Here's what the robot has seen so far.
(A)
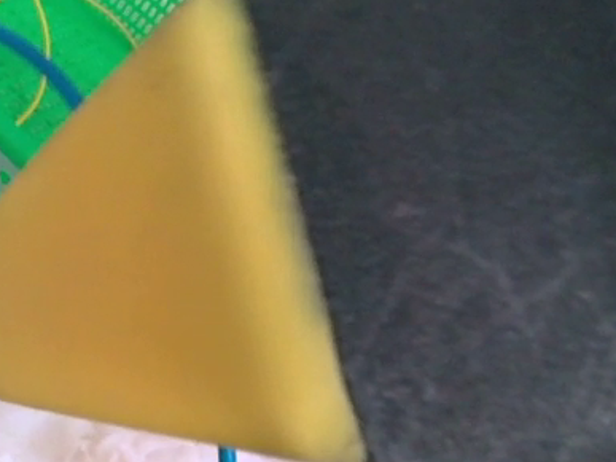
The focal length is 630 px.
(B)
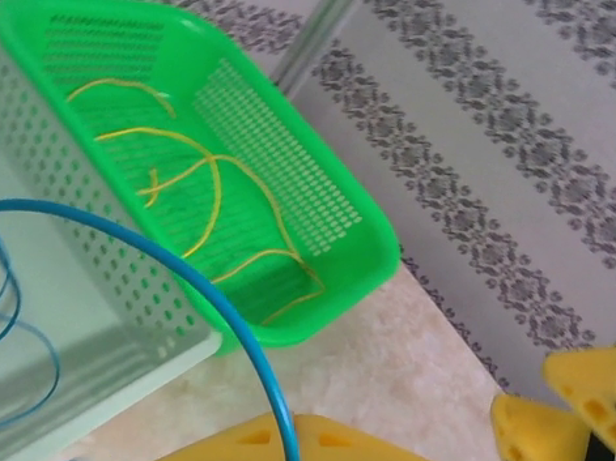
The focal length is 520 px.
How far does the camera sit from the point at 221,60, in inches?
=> 23.0 in
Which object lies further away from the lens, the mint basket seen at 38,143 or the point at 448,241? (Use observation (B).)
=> the point at 448,241
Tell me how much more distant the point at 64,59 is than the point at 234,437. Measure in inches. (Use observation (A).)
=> 16.0 in
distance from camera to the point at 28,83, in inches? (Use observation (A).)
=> 16.5 in
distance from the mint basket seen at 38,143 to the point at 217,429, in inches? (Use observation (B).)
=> 10.3 in
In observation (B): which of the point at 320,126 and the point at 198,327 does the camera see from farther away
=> the point at 320,126
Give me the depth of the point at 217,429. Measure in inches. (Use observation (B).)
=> 15.2 in
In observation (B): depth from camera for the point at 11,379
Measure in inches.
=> 12.7 in
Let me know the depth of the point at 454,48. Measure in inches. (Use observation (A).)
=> 1.9 in
